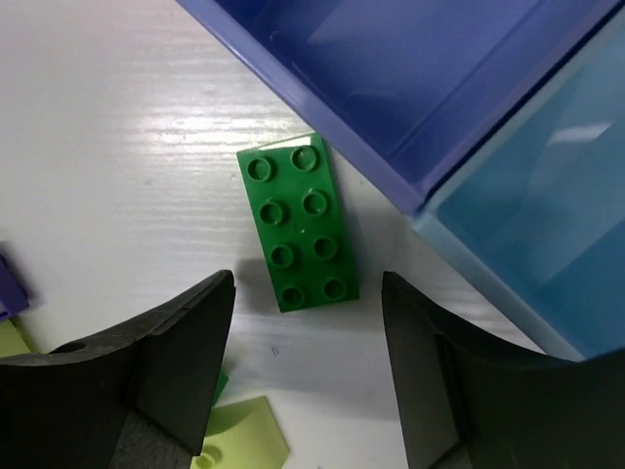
Can you tell how far the violet-blue bin seen at (420, 89) is from the camera, in centimeters? Leave out the unit.
Answer: 13.0
i need the depth for point (213, 319)
Answer in centimeters. Leave out the unit.
Answer: 12.1
What is the depth value of point (150, 180), in centimeters? Leave out the unit.
Answer: 15.0
Along the viewing direction, how far away is point (413, 234), in centimeters? Leave out the unit.
Answer: 14.4
Is point (76, 267) in excess of 30 cm from the lens? Answer yes or no.
Answer: No
please estimate depth for point (532, 281)
Answer in centimeters. Leave out the unit.
Answer: 14.0
What is the depth value of point (286, 381), in centimeters? Leave out the unit.
Answer: 16.5
Between the violet-blue bin seen at (420, 89) and point (493, 43), how far is it, in centimeters? Leave out the unit.
Answer: 2.7
